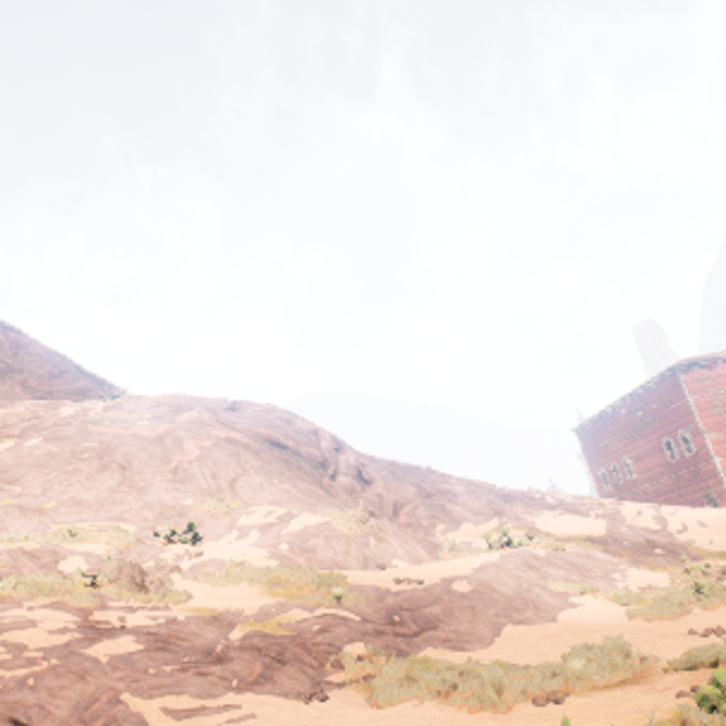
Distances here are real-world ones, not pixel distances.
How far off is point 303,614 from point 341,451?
68.4 ft

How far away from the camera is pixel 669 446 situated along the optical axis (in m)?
56.2

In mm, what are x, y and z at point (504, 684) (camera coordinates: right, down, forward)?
(1389, 3235, 8263)

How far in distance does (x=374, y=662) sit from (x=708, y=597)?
273 inches

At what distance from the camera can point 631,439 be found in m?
58.4

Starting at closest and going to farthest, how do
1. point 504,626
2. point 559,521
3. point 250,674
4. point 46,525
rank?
1. point 250,674
2. point 504,626
3. point 46,525
4. point 559,521

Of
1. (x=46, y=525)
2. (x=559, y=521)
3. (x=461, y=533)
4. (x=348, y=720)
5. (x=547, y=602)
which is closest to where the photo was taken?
(x=348, y=720)

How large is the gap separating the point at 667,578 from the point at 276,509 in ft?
31.6

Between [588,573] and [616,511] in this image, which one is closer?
[588,573]

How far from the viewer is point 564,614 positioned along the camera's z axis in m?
14.4

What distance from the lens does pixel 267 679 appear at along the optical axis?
9.63 m

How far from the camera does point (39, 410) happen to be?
84.6ft

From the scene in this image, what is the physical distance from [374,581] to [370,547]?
3.36 meters

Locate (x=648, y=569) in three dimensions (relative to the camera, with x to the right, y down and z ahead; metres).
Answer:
(7.84, 5.67, 22.77)

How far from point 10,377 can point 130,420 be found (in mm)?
13753

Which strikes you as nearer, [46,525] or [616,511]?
[46,525]

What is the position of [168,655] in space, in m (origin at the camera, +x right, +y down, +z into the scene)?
(-2.47, 3.63, 9.76)

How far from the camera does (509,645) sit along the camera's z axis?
474 inches

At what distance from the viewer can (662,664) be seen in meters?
8.99

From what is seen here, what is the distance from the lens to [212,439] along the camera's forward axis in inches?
944

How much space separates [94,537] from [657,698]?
36.9 feet

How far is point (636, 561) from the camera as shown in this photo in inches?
919

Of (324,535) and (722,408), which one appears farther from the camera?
(722,408)
